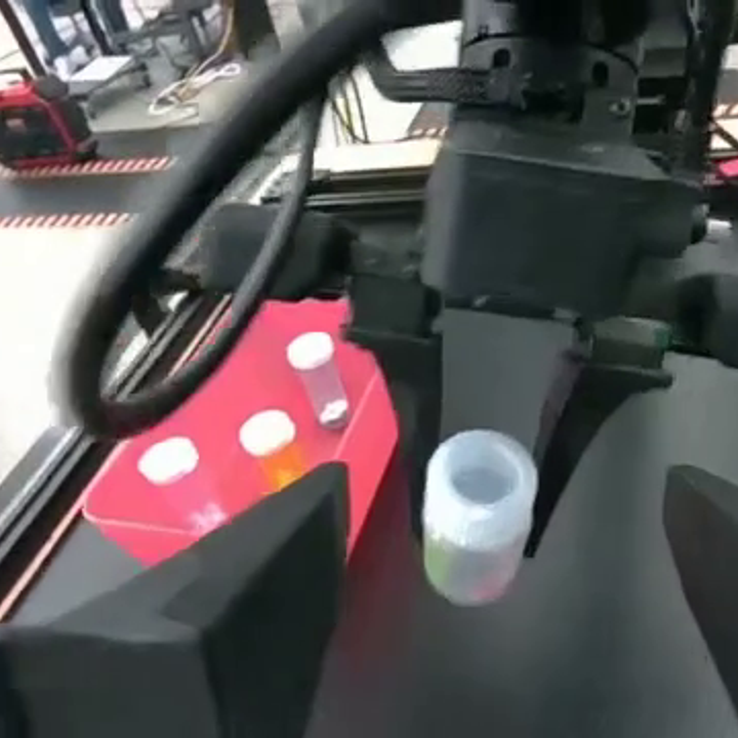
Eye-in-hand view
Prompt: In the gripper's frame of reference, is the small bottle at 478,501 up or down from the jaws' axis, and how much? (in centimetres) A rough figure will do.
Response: Down by 5 cm.

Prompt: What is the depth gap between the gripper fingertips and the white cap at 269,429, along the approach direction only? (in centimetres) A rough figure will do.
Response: Around 23 cm.

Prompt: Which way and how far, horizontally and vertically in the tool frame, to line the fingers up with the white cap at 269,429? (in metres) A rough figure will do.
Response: Left by 0.11 m and down by 0.09 m.

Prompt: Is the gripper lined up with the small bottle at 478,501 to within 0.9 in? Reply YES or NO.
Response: NO.

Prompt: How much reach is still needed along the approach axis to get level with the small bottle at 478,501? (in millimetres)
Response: Around 76 mm.

